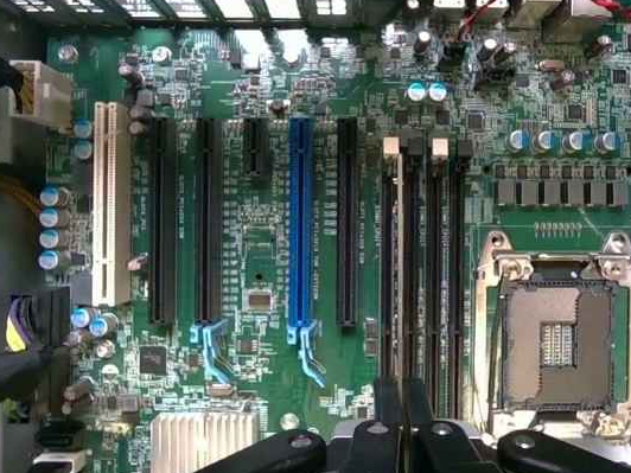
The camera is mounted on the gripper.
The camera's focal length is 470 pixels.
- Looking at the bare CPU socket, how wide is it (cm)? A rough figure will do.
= 5
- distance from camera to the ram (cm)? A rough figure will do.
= 21
